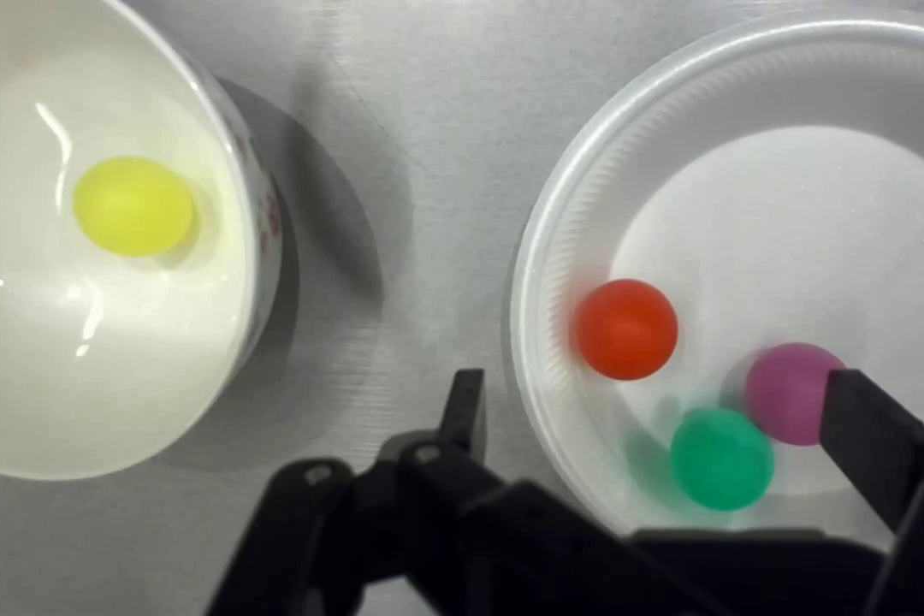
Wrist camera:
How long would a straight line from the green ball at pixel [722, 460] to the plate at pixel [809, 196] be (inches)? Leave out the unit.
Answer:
4.3
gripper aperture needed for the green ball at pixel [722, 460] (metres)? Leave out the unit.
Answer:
0.038
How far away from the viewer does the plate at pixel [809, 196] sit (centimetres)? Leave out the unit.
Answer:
24.9
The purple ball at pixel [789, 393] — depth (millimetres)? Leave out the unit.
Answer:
229
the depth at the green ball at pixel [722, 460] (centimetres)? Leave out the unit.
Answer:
23.3
